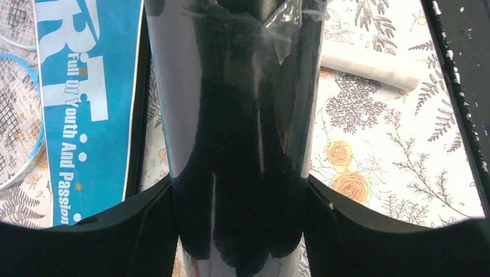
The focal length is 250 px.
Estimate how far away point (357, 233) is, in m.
0.065
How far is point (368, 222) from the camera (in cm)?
7.1
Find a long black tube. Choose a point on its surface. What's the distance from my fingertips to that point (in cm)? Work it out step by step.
Where the fingertips would meet: at (242, 172), depth ≈ 14.9 cm
Long black tube: at (237, 93), depth ≈ 7.7 cm
Ahead = object depth − fingertip depth = 7.7 − 14.9 = -7.2 cm
Right of the fingertips ≈ -0.1 cm
Down from the fingertips ≈ -3.3 cm
Total distance = √(ahead² + right² + down²) = √((-7.2)² + (-0.1)² + (-3.3)²) = 7.9 cm
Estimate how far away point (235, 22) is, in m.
0.069
